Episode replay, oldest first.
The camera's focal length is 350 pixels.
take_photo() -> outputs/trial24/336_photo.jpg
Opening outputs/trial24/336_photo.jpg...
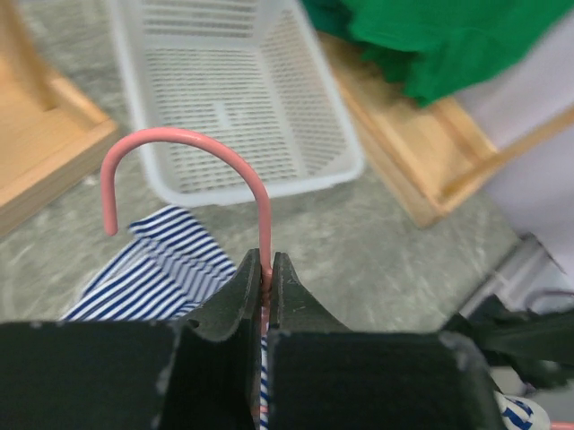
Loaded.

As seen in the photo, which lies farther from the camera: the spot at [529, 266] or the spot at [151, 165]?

That's the spot at [529, 266].

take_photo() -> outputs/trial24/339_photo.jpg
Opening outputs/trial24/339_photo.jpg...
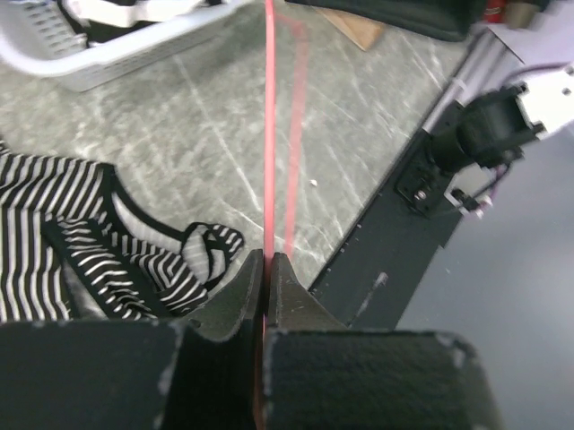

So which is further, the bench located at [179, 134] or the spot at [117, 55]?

The bench located at [179, 134].

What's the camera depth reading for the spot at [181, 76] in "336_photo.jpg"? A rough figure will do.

52 cm, roughly.

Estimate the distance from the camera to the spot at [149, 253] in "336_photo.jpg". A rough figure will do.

The depth is 40 cm.

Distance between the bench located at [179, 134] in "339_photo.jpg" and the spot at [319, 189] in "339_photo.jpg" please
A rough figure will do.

I'd say 18 cm.

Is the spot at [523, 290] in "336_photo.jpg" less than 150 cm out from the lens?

yes

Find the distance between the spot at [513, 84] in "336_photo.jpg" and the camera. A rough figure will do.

About 60 cm from the camera.

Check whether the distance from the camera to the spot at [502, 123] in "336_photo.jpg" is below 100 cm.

yes

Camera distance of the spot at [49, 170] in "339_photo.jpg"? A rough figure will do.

The camera is 34 cm from the spot at [49, 170] in "339_photo.jpg".

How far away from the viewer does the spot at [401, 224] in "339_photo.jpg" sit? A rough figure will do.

The spot at [401, 224] in "339_photo.jpg" sits about 48 cm away.

